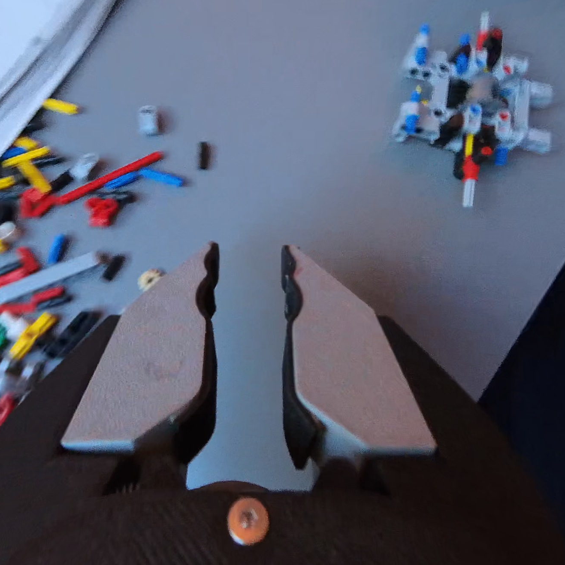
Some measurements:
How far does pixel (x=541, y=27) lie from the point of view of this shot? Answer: 25.1 centimeters
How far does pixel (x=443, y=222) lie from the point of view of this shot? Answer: 21.7 centimeters
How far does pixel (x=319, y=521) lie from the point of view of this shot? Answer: 5.1 centimeters
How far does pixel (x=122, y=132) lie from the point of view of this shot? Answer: 19.7 centimeters
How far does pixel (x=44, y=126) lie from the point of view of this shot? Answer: 19.0 centimeters
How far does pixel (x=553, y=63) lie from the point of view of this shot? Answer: 24.7 centimeters
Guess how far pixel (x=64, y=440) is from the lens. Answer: 6.1 centimeters
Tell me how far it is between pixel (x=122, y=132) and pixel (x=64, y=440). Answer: 19.0 centimeters
